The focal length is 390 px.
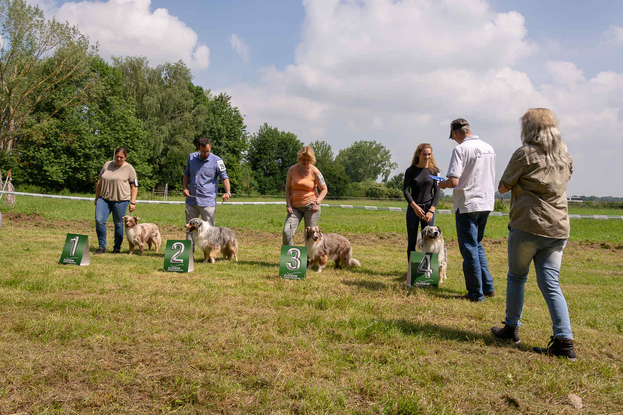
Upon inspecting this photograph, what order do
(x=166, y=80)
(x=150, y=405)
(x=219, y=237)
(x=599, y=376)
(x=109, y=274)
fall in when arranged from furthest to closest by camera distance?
(x=166, y=80)
(x=219, y=237)
(x=109, y=274)
(x=599, y=376)
(x=150, y=405)

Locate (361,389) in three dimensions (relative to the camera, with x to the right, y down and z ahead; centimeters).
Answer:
(33, 120, 259)

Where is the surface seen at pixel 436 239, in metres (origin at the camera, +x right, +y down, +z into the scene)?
(1.85, 0.47, 5.82)

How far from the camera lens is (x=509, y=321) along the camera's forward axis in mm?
3506

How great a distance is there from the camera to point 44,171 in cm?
3192

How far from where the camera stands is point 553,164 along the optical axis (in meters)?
3.21

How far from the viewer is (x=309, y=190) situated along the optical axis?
6496mm

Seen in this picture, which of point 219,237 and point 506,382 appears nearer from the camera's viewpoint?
point 506,382

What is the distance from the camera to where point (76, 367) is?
2.74 metres

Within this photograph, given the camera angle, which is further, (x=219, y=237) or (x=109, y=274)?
(x=219, y=237)

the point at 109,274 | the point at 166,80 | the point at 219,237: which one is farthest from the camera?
the point at 166,80

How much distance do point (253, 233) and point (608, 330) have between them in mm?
9284

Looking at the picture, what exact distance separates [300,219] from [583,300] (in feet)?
13.7

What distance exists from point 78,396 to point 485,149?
4.62 metres

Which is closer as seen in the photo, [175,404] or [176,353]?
[175,404]

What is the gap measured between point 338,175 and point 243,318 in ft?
191

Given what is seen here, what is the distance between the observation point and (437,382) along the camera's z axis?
2742mm

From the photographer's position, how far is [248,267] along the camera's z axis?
6812mm

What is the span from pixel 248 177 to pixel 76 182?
2417cm

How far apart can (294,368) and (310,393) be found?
1.30ft

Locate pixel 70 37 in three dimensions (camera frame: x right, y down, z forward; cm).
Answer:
(-1692, -1196, 2756)

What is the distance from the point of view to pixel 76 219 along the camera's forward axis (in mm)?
13516

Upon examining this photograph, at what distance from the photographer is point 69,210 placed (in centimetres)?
1652
